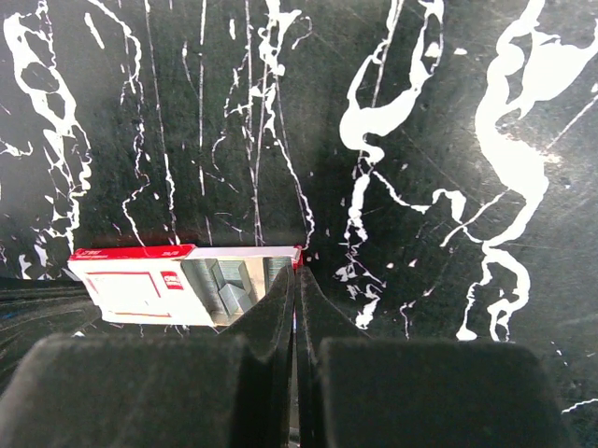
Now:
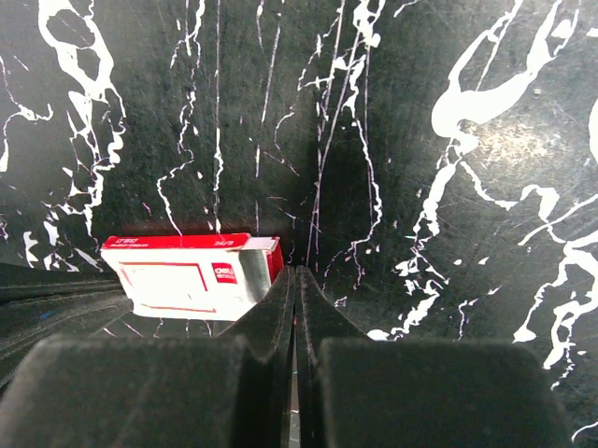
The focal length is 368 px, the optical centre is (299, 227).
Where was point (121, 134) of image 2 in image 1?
[88, 164]
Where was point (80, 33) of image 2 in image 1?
[47, 80]
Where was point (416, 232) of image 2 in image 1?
[347, 239]
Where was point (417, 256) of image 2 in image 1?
[352, 261]
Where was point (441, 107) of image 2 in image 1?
[346, 124]
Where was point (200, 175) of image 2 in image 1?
[157, 197]
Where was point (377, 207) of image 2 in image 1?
[308, 217]
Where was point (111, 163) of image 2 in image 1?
[83, 190]
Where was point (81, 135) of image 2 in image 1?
[57, 167]
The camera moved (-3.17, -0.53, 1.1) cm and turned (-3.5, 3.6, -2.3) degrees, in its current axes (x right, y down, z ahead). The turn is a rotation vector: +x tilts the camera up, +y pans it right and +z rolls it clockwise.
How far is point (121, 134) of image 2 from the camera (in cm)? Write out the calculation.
Match in image 1: (88, 164)
Lens distortion: small
Without the rotation = (88, 164) rotated by (3.5, -3.6, 2.3) degrees = (56, 128)
Disparity in x = 56 - 121 = -65 px
Pixels from centre = 56 - 299 = -243 px
Depth = (focal length * move right - pixels from centre * move ahead) / disparity = (368 * (-3.17) - (-243) * 1.1) / (-65) = (-1166.56 - (-267.3)) / (-65) = -899.26 / (-65) = 13.8 cm
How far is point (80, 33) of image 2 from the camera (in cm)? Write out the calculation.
Match in image 1: (47, 80)
Lens distortion: small
Without the rotation = (47, 80) rotated by (3.5, -3.6, 2.3) degrees = (11, 34)
Disparity in x = 11 - 80 = -69 px
Pixels from centre = 11 - 299 = -288 px
Depth = (focal length * move right - pixels from centre * move ahead) / disparity = (368 * (-3.17) - (-288) * 1.1) / (-69) = (-1166.56 - (-316.8)) / (-69) = -849.76 / (-69) = 12.3 cm
